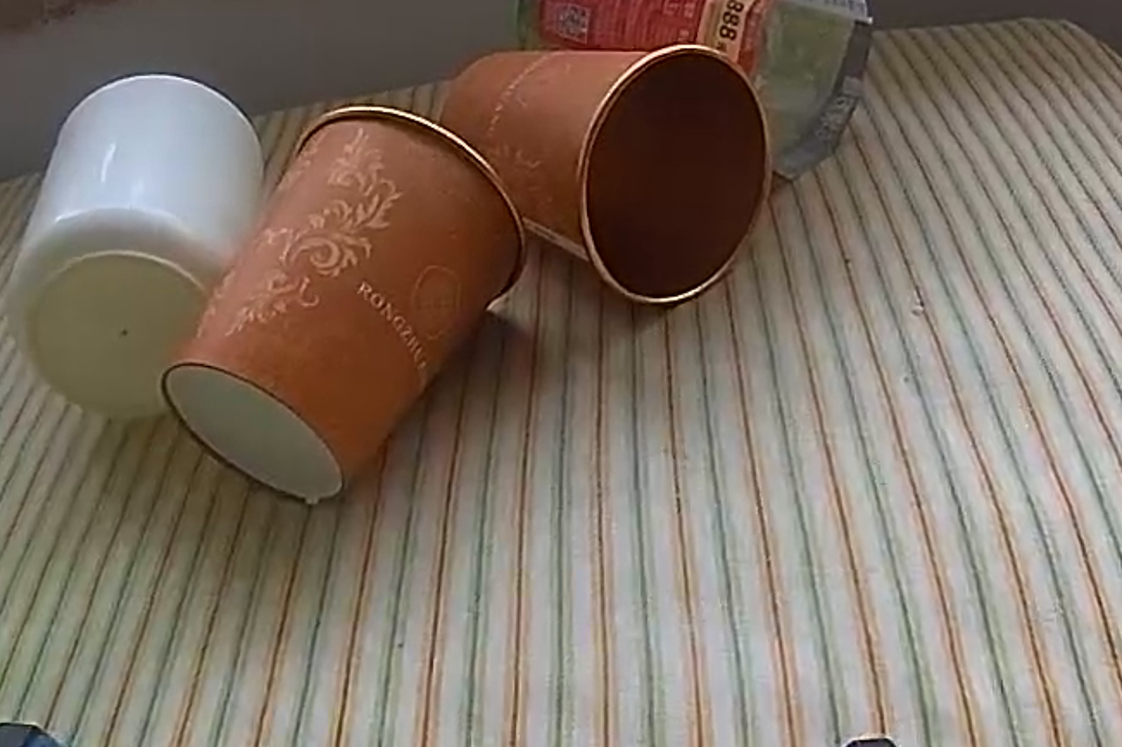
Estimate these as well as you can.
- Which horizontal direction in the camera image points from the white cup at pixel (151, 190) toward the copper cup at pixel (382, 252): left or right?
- right
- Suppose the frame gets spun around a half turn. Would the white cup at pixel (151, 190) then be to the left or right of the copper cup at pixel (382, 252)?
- right
